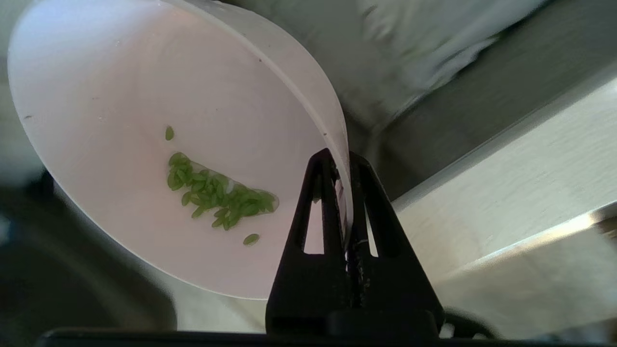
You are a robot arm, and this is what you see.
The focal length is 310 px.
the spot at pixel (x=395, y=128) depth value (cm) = 45
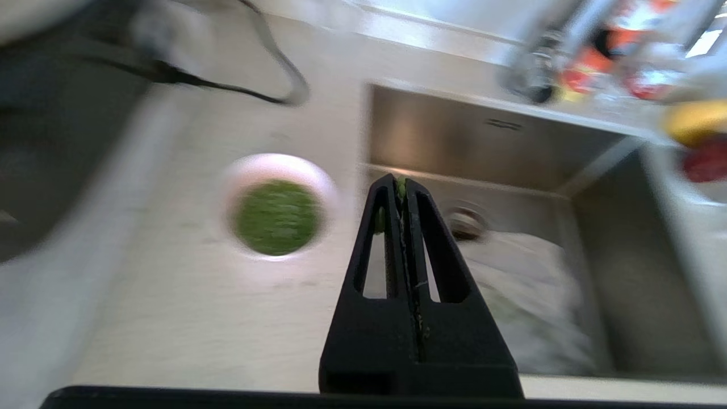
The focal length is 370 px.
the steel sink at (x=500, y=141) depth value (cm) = 68
